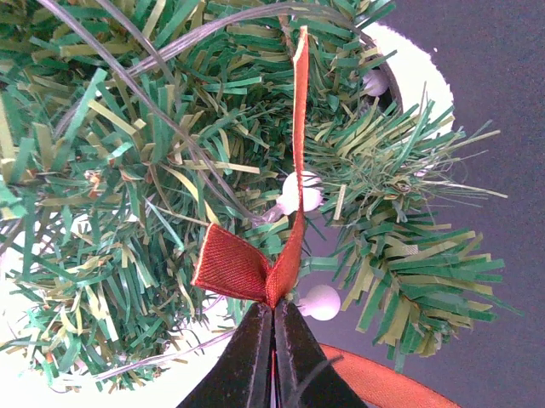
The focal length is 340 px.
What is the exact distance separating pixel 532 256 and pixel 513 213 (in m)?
0.026

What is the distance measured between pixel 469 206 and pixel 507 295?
0.059 metres

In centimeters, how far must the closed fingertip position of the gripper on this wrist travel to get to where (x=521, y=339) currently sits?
19.0

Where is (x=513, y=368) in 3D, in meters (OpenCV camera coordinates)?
(0.151, 0.102, 0.209)

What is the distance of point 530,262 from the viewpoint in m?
0.190

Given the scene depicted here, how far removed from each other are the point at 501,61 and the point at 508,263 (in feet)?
0.383

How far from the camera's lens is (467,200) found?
0.694ft

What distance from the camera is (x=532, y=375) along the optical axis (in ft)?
0.660

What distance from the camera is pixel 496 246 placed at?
20.3 centimetres

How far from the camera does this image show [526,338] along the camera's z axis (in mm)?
200

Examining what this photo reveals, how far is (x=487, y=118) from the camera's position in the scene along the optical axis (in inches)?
7.59

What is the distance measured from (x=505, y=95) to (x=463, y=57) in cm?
3.4

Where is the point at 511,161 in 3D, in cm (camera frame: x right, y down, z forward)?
(13.4, -2.6, 18.8)

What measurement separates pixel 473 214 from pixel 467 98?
0.235 feet

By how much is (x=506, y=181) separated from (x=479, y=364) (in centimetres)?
12.7

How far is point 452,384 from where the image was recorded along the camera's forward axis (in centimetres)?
24.5

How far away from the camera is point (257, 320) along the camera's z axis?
0.079m

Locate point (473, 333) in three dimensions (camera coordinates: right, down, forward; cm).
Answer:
(13.5, 8.7, 22.5)

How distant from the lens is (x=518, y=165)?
0.608 ft
